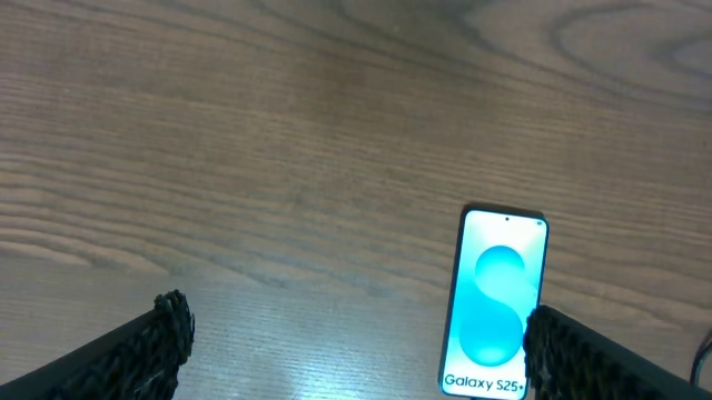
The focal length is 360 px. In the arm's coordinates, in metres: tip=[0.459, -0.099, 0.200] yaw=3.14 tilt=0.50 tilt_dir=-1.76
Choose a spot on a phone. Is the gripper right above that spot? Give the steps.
Phone: pixel (501, 256)
Where the gripper would land: (331, 250)
Error right in the picture ≈ 0.142 m
Error up in the picture ≈ -0.004 m
Picture right, in the arm's axes = (cos(yaw), sin(yaw)) = (cos(3.14), sin(3.14)) = (-1.000, 0.002)
Picture up, in the arm's axes = (-sin(yaw), cos(yaw)) = (-0.002, -1.000)
Move = error right × picture right + error up × picture up = 0.142 × (-1.000, 0.002) + (-0.004) × (-0.002, -1.000) = (-0.142, 0.004) m
Target = tip + move = (0.459, -0.099) + (-0.142, 0.004) = (0.317, -0.095) m
Distance to move = √((-0.142)² + 0.004²) = 0.142 m
Lined up (within 0.02 m)? 0.142 ≥ 0.02, so no
